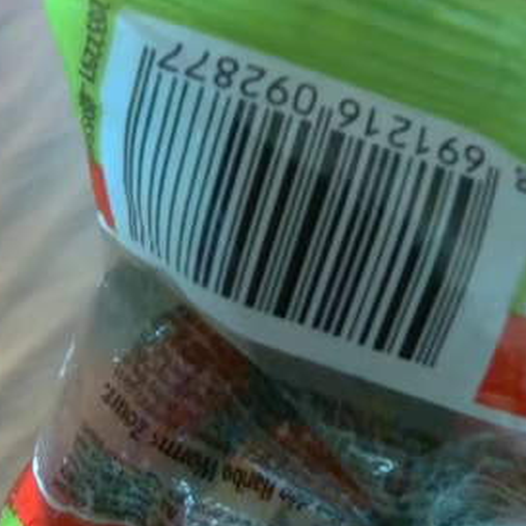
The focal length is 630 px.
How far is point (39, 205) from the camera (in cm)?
10.0
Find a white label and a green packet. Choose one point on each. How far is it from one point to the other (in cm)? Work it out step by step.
White label: at (332, 214), depth ≈ 8.1 cm
Green packet: at (503, 241), depth ≈ 7.9 cm
Offset in the image plane ≈ 2.2 cm
Depth offset = 8.1 - 7.9 = 0.2 cm
Distance = sqrt(offset in the image plane^2 + depth offset^2) = sqrt(2.2^2 + 0.2^2) = 2.2 cm
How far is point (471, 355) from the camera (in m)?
0.082
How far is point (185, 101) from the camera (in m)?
0.080
